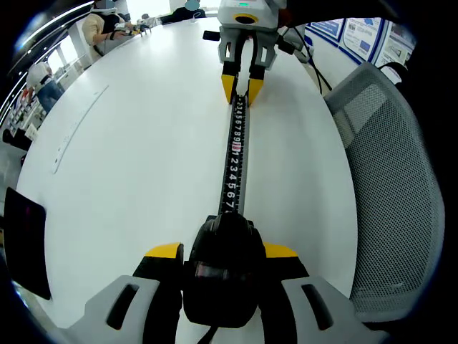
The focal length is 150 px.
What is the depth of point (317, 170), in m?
0.189
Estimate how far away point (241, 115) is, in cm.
21.5
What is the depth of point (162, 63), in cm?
32.3
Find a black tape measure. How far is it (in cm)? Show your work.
Location: (234, 179)
Opposite edges: (226, 153), (247, 156)
Size in pixels = √((247 − 226)² + (156 − 153)²) = 21 px
Real size ≈ 2.6 cm
Depth = focal length × real size / size in pixels = 150 × 2.6 / 21 = 18.6 cm
